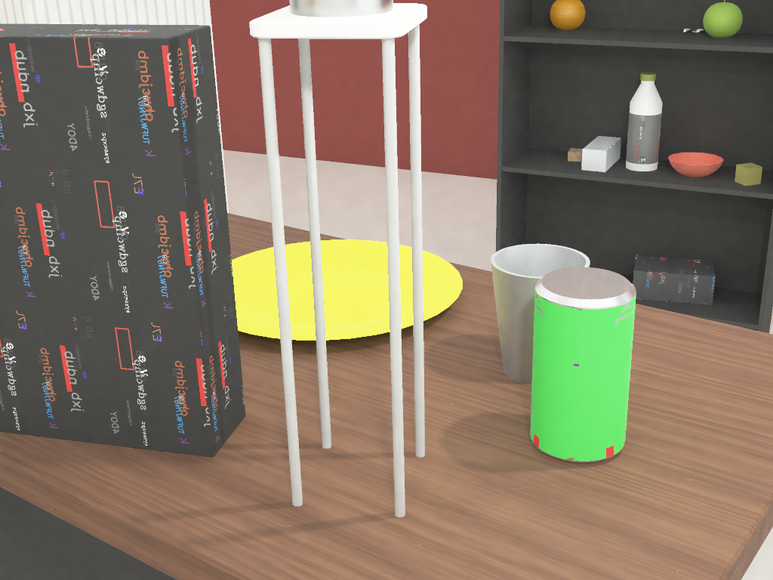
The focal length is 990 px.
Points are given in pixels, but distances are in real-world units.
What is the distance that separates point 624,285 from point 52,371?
40.2cm

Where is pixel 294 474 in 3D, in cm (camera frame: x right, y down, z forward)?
(-5.9, 11.8, 63.2)

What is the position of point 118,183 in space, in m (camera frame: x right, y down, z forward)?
(-0.171, -0.068, 0.634)

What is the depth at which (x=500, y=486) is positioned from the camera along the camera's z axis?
0.656m

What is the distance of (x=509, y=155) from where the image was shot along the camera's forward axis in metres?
2.132

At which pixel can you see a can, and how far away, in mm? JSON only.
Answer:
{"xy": [581, 363], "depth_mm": 645}

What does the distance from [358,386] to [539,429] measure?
168mm

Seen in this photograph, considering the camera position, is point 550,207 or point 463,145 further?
point 463,145

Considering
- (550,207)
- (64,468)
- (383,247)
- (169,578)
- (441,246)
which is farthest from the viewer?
(441,246)

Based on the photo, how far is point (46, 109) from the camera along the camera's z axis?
0.627m

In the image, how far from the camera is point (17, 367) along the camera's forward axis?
0.711 meters

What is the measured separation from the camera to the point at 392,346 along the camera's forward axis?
0.582m

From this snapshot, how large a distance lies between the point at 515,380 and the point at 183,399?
266 mm

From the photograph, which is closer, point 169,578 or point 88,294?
point 88,294

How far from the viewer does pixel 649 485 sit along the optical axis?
25.70 inches

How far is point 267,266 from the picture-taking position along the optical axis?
3.343 ft

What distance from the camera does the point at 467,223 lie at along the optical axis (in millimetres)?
3475

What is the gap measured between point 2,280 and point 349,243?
0.443 metres
